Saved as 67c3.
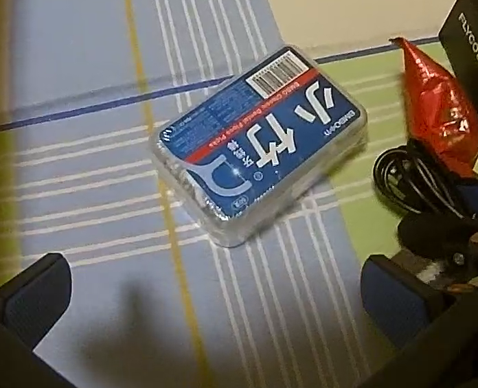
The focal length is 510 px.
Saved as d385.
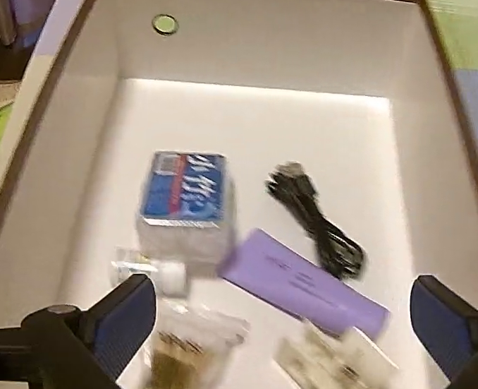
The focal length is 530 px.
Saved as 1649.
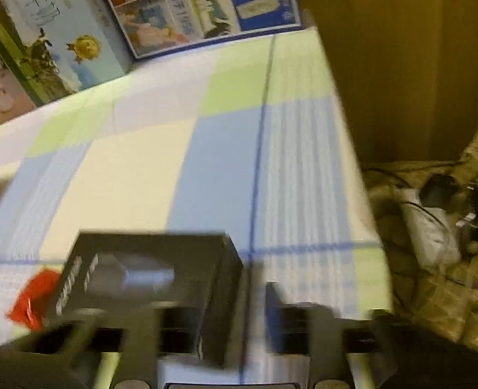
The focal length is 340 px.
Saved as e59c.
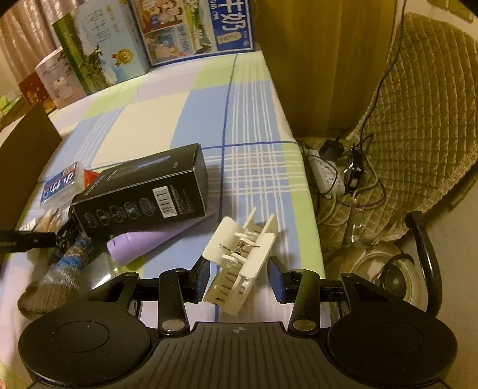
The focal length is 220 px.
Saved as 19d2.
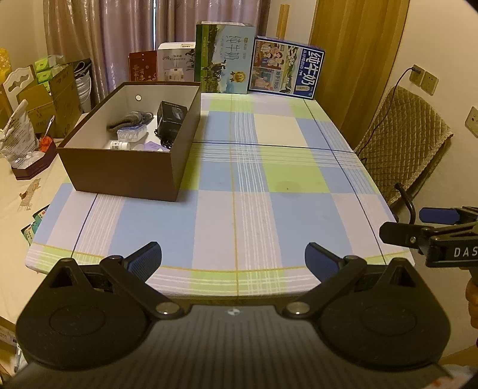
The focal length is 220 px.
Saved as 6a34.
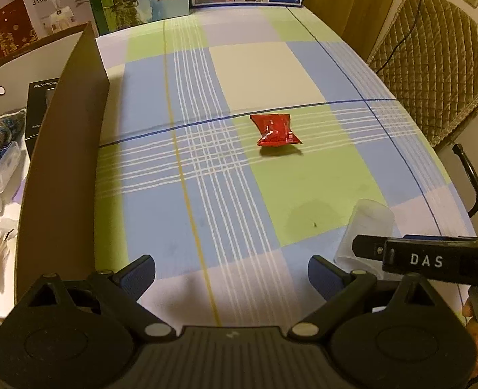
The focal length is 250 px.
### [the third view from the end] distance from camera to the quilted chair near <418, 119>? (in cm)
39.5

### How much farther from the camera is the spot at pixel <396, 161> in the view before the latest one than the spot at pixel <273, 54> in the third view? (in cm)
38.9

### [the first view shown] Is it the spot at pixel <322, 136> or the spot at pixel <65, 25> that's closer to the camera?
spot at pixel <322, 136>

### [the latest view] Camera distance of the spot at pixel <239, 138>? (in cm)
29.4

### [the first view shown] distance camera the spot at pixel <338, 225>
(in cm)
22.6

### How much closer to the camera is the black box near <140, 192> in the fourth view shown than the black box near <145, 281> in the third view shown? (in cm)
3.0

